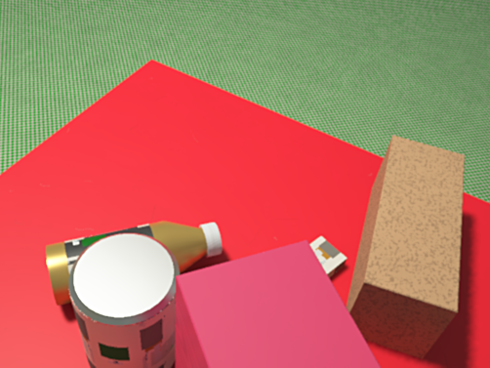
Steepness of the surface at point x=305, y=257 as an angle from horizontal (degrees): 0°
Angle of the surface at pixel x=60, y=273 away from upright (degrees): 54°
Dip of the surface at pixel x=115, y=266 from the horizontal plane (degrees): 0°
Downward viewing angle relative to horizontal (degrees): 47°
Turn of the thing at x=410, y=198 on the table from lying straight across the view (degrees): 72°
